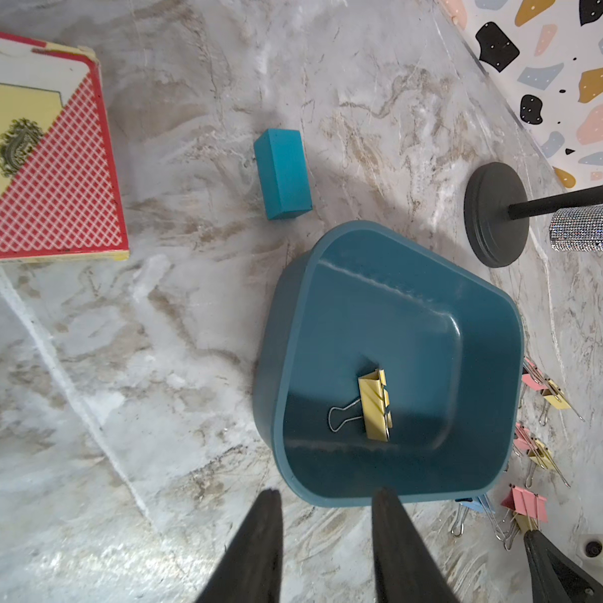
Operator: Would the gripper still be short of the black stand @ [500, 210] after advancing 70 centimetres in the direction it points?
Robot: No
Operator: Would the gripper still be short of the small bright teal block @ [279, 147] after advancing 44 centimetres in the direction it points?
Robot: No
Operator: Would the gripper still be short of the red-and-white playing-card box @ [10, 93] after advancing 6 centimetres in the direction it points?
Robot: Yes
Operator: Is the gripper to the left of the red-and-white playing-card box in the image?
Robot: No
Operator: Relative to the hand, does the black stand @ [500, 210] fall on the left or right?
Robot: Right
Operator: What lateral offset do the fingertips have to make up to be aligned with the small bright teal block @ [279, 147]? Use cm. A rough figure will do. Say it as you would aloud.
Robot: Three centimetres to the left
